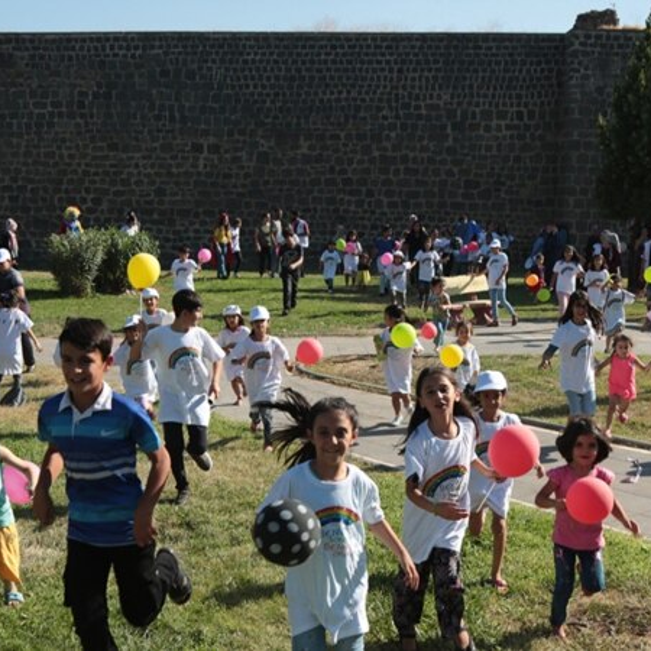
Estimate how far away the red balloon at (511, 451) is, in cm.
523.0
